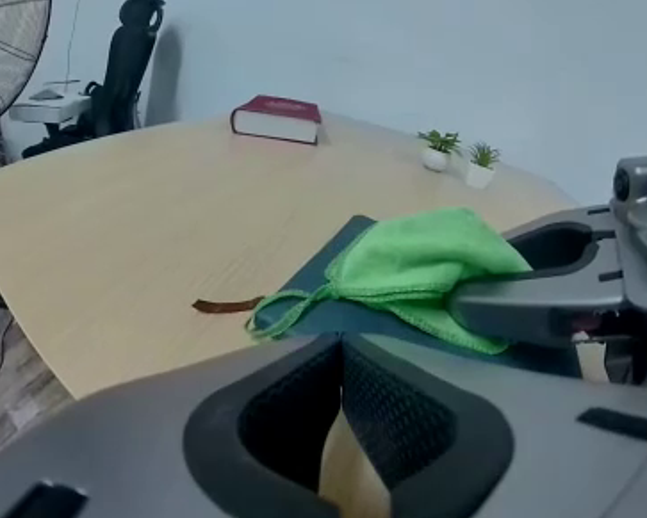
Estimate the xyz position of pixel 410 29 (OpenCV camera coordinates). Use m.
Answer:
(0.308, -0.795, 0.697)

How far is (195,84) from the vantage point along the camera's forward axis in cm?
113.0

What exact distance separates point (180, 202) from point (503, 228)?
0.420m

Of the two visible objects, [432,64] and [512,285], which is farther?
[432,64]

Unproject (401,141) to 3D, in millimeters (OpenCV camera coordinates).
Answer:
(229, -336, 708)

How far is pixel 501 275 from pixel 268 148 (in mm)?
413

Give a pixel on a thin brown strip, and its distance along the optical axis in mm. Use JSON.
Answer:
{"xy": [223, 307], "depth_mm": 177}

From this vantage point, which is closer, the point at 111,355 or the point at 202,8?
the point at 111,355

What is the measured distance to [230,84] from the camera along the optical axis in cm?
106.5

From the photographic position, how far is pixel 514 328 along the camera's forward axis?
0.122m

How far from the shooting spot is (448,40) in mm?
674

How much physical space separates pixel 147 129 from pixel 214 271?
42.3cm

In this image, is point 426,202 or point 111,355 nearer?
point 111,355

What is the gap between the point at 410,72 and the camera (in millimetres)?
782

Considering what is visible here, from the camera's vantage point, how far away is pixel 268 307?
0.170m

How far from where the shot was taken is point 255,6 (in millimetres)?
820

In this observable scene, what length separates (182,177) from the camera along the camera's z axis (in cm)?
30.4

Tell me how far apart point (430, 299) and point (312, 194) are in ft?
0.708
